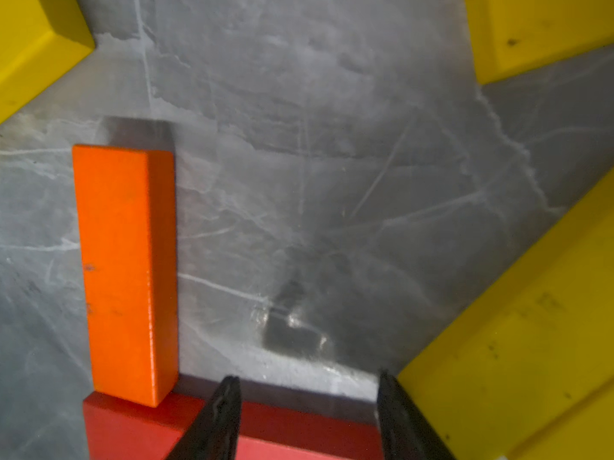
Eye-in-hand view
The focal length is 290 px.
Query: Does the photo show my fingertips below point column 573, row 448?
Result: No.
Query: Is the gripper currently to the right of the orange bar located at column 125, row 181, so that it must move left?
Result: Yes.
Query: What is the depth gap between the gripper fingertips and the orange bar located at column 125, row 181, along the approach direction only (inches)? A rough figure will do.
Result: Estimated 1 inch.
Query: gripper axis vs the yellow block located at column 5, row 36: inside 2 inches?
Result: No.
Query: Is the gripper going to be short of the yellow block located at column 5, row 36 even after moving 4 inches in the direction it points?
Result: No.
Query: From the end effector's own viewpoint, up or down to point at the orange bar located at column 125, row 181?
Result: I'd say up.
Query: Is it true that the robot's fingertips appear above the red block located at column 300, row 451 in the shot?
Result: Yes.
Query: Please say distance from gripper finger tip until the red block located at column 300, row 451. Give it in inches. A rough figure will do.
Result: Close to 1 inch.
